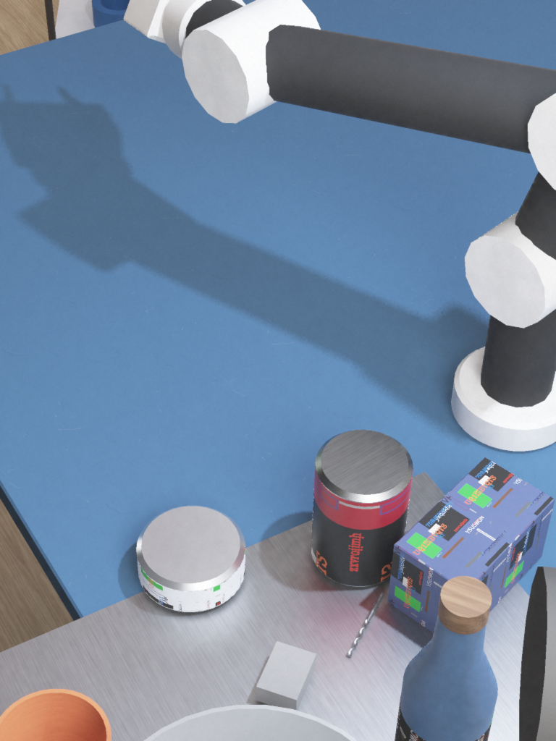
Distance from camera to pixel (354, 449): does it exceed 140 centimeters? Reply YES or NO.
=> NO
dist pixel (523, 388) to the can near (191, 559)?
=> They're about 32.3 centimeters apart.
How far apart, point to point, are pixel (490, 655) and the box near (470, 540)?
=> Roughly 9.1 centimeters.
Work out how far the box near (470, 540) is from the camera's viewpoint.
=> Looks like 106.5 centimeters.
Measure how far the bottle near (451, 671) and pixel (520, 122) are from each other.
=> Just about 40.5 centimeters.
what is distance of pixel (212, 524) to the camera
=> That's 112.0 centimeters.
